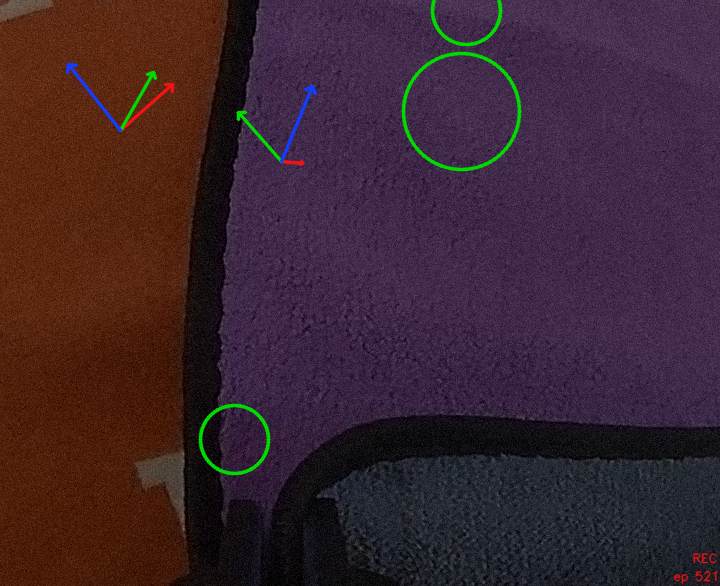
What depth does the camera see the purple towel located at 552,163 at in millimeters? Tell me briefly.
About 174 millimetres from the camera.
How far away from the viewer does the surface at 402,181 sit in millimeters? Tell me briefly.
The depth is 161 millimetres.
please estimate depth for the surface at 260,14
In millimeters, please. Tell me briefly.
That's 167 millimetres.
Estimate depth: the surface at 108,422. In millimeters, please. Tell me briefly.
It's roughly 138 millimetres from the lens.
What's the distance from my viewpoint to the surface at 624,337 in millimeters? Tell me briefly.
That's 165 millimetres.
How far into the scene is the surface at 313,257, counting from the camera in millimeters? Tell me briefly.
Close to 147 millimetres.
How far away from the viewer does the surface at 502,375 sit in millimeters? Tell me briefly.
151 millimetres, roughly.
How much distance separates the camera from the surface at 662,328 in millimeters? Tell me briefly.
That's 169 millimetres.
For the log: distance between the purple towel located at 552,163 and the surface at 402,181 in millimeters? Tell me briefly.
Around 45 millimetres.
